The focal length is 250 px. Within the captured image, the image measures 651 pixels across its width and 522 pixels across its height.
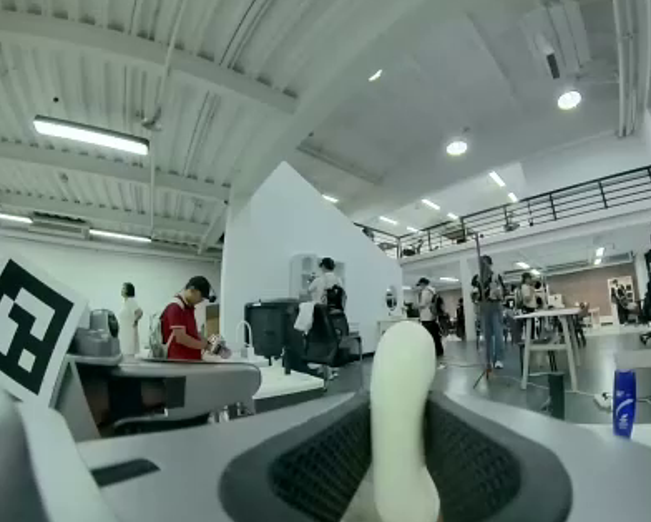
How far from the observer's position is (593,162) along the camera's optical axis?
11.665ft

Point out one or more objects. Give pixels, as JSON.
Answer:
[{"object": "soap", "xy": [402, 369]}]

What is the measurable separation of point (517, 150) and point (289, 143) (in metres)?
6.137

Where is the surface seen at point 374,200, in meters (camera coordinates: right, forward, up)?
(1.752, 9.053, 2.266)

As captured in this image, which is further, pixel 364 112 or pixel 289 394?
pixel 364 112

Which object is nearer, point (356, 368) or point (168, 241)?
point (356, 368)

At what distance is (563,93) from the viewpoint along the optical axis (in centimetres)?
315.8

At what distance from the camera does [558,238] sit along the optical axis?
4208 millimetres

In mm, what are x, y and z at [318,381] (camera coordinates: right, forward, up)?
(-65, 1361, -677)

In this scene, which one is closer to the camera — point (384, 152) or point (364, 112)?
point (364, 112)

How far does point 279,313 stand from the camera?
268.9 centimetres

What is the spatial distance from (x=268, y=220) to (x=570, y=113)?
22.422 ft

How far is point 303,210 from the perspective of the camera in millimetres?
4386

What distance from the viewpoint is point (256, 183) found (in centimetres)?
294.7

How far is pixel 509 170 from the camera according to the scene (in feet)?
19.214

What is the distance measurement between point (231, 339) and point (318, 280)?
4.560ft

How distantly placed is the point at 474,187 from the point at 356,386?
24.435ft

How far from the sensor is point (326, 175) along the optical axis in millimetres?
8539
